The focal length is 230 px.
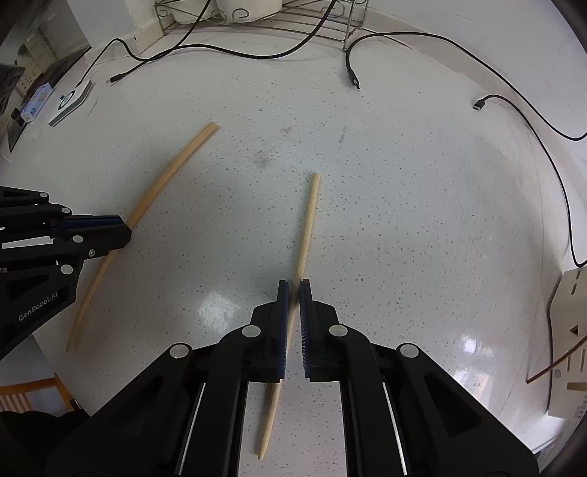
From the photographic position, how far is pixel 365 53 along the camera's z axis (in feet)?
0.639

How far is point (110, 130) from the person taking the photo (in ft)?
0.555

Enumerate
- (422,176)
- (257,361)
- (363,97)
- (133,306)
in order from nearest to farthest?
(257,361), (133,306), (422,176), (363,97)

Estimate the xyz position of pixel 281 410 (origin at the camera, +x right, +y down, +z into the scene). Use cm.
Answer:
(-0.7, 10.5, 11.3)

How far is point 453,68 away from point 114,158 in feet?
1.412

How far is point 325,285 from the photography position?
133mm

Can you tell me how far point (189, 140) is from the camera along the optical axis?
0.160 m

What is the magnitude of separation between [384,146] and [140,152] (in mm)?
204

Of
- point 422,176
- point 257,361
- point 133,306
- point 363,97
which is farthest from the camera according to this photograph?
point 363,97

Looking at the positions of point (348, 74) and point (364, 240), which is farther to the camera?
point (348, 74)

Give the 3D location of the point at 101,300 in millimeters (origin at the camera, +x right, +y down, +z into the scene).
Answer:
(-148, 49, 127)

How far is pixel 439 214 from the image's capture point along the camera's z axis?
144mm

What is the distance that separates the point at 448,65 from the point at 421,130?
0.606 ft

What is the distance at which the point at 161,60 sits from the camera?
0.653 feet

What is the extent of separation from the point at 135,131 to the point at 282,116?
144 millimetres

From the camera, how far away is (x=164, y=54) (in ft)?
0.645

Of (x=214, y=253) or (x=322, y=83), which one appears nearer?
(x=214, y=253)

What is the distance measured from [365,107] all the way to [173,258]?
0.627 feet

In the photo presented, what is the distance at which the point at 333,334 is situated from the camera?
0.076m

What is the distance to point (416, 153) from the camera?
0.157 m

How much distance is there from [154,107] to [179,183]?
0.361ft

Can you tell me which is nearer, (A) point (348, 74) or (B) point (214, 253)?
(B) point (214, 253)

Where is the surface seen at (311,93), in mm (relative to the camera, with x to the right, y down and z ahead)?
(16, -126, 172)
